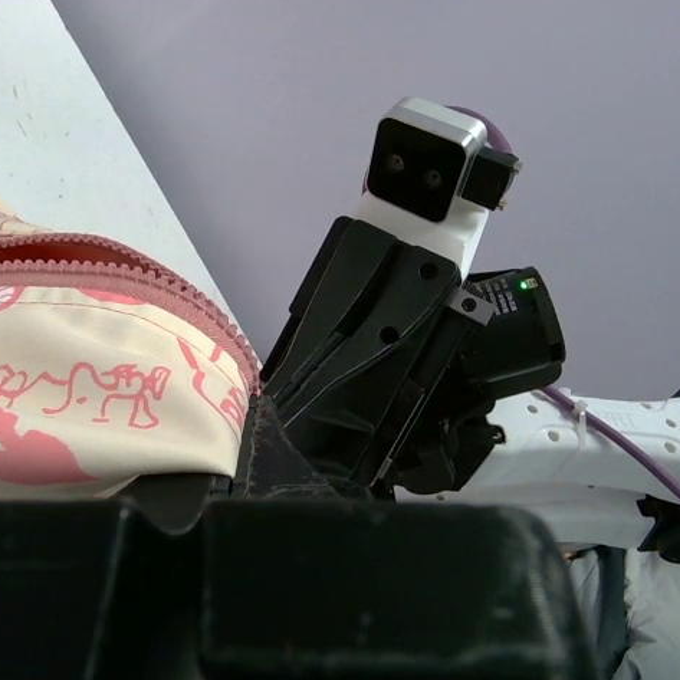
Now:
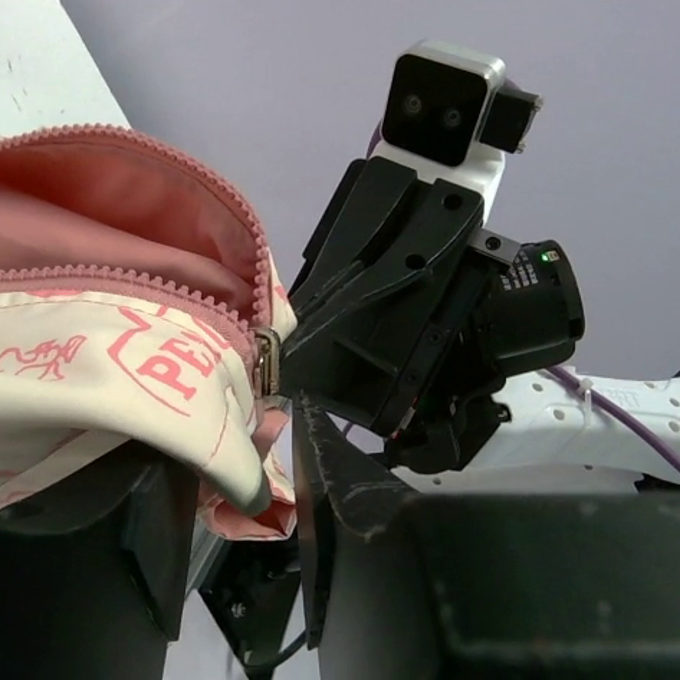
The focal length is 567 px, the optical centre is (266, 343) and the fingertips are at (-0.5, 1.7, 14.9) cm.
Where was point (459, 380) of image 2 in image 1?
[449, 404]
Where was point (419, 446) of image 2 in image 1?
[413, 468]
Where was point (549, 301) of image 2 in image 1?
[529, 327]
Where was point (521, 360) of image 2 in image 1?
[508, 382]
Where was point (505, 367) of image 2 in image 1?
[493, 390]
